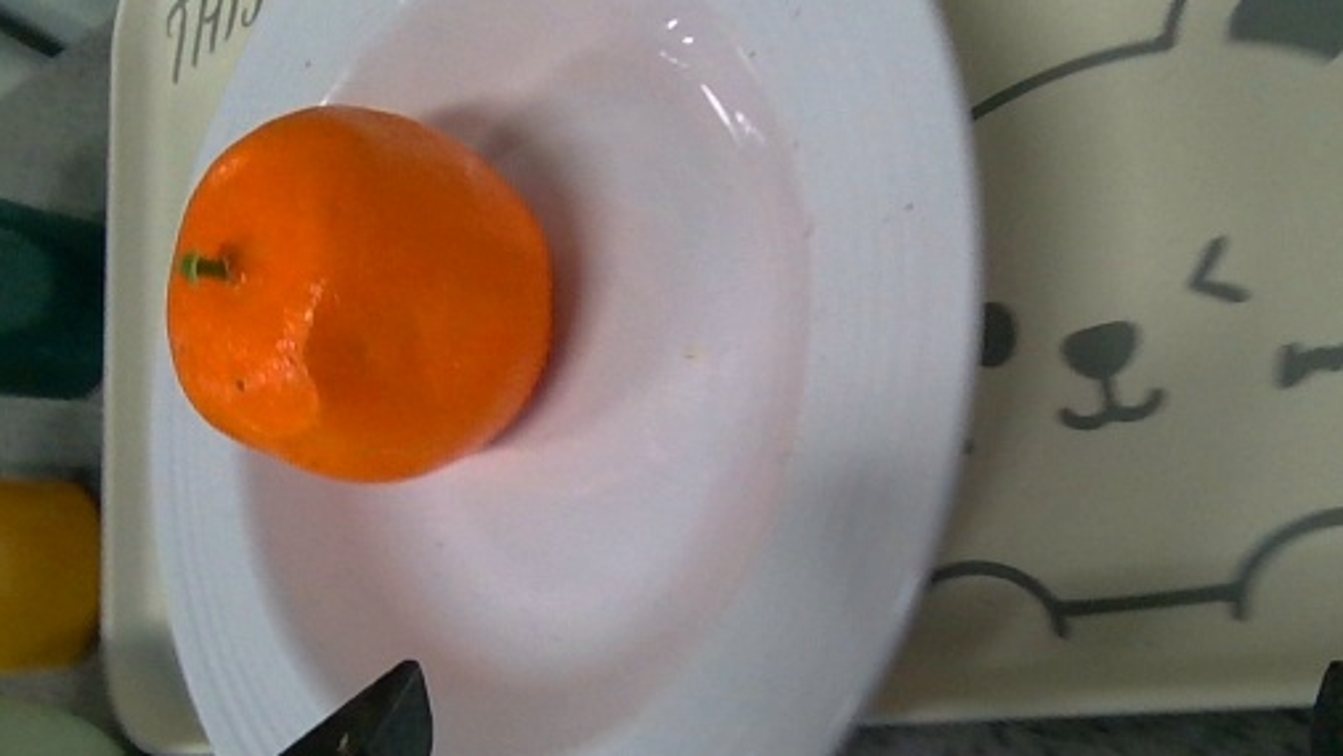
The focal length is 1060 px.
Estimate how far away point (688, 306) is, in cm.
19.7
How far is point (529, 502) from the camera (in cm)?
21.5
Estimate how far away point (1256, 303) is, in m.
0.142
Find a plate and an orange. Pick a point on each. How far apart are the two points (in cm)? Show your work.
Plate: pixel (664, 3), depth ≈ 19.8 cm
Orange: pixel (356, 293), depth ≈ 17.9 cm
Difference across the image ≈ 7.6 cm
Depth difference = 19.8 - 17.9 = 1.9 cm
Total distance = √(difference across the image² + depth difference²) = √(7.6² + 1.9²) = 7.8 cm
